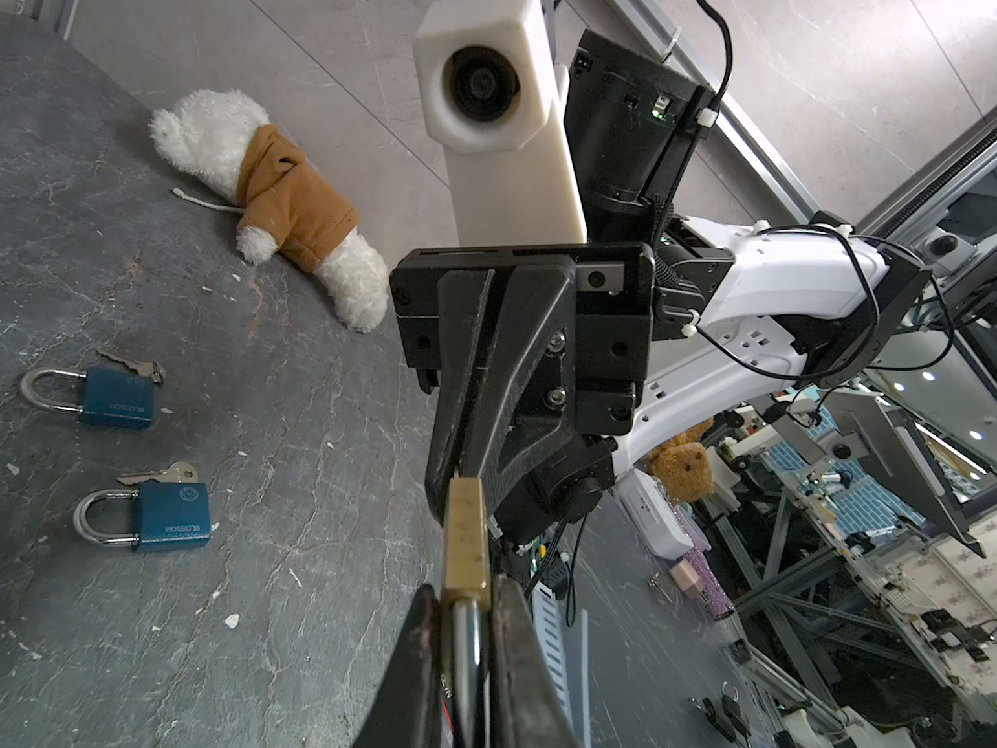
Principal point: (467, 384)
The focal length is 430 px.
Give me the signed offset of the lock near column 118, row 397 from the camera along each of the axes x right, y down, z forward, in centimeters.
(-22.0, 1.8, 27.2)
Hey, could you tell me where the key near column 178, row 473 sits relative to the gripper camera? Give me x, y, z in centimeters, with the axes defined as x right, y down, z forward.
(-18.7, 6.4, 28.0)
